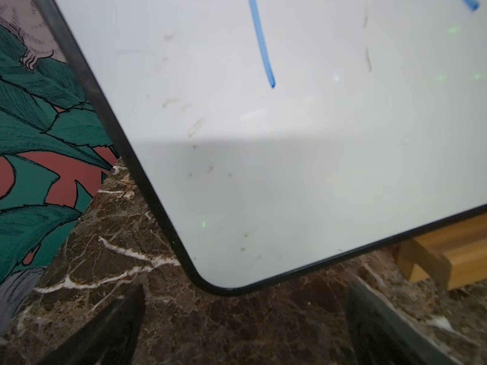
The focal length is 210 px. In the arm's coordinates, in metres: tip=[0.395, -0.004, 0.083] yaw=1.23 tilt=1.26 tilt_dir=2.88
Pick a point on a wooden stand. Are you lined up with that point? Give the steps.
Wooden stand: pixel (454, 259)
Going straight down, the gripper lands at: (265, 326)
Offset right in the image ~ 0.096 m
Offset up in the image ~ 0.010 m
Image right, in the arm's axes = (cos(yaw), sin(yaw)) = (cos(1.23), sin(1.23)) = (0.334, 0.942)
Image up, in the arm's axes = (-sin(yaw), cos(yaw)) = (-0.942, 0.334)
Move = offset right * image right + offset up * image up = 0.096 * (0.334, 0.942) + 0.010 * (-0.942, 0.334) = (0.023, 0.094) m
Target = tip + move = (0.395, -0.004) + (0.023, 0.094) = (0.418, 0.090) m
Length of the move = sqrt(0.023**2 + 0.094**2) = 0.097 m
Lined up (within 0.02 m)? 0.097 >= 0.02, so no
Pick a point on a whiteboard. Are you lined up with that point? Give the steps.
Whiteboard: pixel (385, 134)
Going straight down, the gripper lands at: (265, 326)
Offset right in the image ~ 0.071 m
Offset up in the image ~ 0.041 m
Image right, in the arm's axes = (cos(yaw), sin(yaw)) = (cos(1.23), sin(1.23)) = (0.334, 0.942)
Image up, in the arm's axes = (-sin(yaw), cos(yaw)) = (-0.942, 0.334)
Move = offset right * image right + offset up * image up = 0.071 * (0.334, 0.942) + 0.041 * (-0.942, 0.334) = (-0.015, 0.081) m
Target = tip + move = (0.395, -0.004) + (-0.015, 0.081) = (0.380, 0.077) m
Length of the move = sqrt((-0.015)**2 + 0.081**2) = 0.082 m
Lined up (within 0.02 m)? 0.082 >= 0.02, so no
